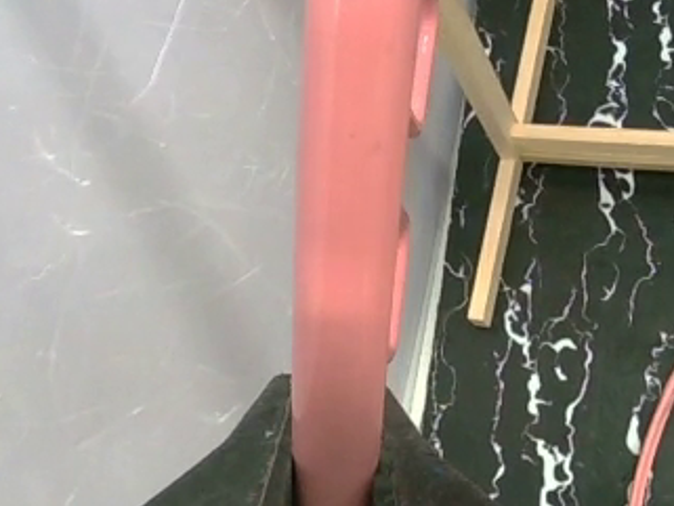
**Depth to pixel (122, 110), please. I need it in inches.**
13.7

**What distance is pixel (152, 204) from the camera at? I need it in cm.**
37.0

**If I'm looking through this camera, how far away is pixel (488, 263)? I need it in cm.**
60.4

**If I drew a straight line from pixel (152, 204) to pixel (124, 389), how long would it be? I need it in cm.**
8.3

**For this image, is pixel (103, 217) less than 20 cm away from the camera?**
no

